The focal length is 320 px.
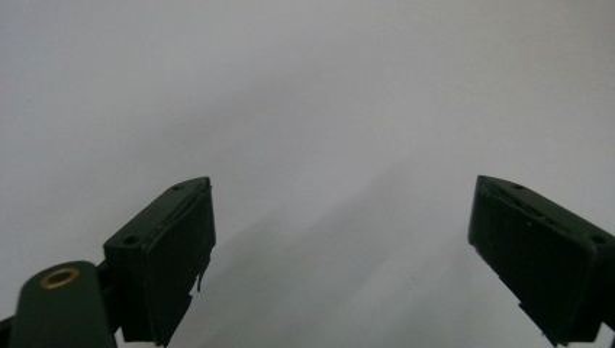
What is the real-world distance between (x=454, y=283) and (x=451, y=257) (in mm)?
10

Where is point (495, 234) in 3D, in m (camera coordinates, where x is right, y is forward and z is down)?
(0.050, 0.084, 0.016)

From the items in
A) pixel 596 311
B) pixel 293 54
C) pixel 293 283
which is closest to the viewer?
pixel 596 311

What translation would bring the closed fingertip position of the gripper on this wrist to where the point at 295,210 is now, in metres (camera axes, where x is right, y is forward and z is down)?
(-0.015, 0.018, 0.008)

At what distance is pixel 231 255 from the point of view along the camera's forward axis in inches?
4.81

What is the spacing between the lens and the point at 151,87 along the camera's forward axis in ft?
0.52

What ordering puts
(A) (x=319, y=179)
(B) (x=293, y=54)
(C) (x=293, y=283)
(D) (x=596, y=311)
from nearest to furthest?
1. (D) (x=596, y=311)
2. (C) (x=293, y=283)
3. (A) (x=319, y=179)
4. (B) (x=293, y=54)

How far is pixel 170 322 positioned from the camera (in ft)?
0.23

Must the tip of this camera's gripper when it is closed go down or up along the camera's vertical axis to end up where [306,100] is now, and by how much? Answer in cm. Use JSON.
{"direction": "up", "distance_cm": 4.5}

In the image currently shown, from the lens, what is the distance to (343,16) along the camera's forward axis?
0.19 m

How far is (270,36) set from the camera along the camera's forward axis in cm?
18.0

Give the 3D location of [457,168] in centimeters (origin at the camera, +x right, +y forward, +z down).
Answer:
(6.9, 14.5, -0.2)

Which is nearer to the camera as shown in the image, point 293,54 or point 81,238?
point 81,238

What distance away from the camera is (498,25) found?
0.20m

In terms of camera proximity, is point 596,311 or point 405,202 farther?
point 405,202

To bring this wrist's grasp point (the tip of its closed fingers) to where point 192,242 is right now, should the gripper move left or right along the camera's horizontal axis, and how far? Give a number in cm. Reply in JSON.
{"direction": "left", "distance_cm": 3.9}

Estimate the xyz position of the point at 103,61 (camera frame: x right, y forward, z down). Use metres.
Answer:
(-0.108, 0.165, -0.060)

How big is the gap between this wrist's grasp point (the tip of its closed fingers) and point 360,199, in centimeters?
2.6

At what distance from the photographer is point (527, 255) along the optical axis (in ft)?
0.24

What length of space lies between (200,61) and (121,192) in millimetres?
80

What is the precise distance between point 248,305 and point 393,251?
0.195 ft

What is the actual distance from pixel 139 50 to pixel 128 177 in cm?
7.9

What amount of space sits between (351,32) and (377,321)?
0.506 feet

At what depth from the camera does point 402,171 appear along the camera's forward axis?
0.470 ft

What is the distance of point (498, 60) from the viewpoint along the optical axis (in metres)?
0.18

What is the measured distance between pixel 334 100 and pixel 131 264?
12.3 centimetres

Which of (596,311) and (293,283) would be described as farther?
(293,283)
